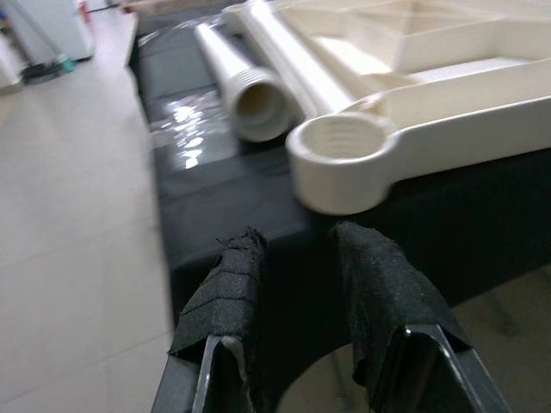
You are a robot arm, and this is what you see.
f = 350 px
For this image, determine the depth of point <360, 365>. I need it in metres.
0.076 m

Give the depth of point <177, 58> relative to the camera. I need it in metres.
0.455 m

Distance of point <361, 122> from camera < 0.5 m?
yes

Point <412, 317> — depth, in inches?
2.4 in

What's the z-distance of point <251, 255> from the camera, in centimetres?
8.4 cm

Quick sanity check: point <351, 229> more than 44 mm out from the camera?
yes

